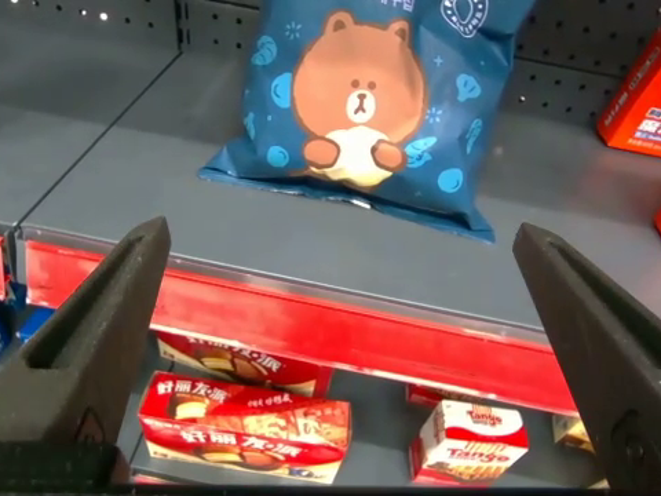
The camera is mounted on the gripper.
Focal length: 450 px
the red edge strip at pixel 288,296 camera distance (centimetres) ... 26.4
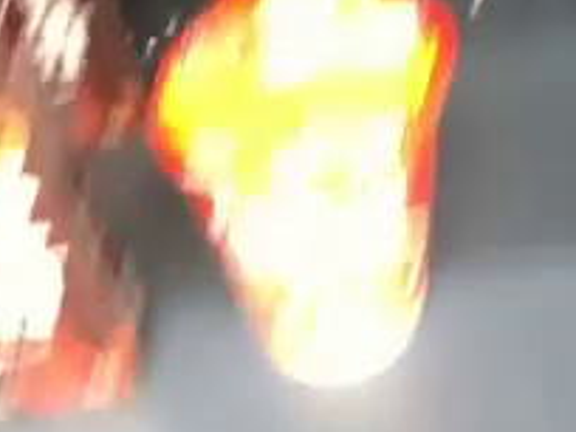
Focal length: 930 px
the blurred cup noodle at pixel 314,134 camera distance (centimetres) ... 26.9
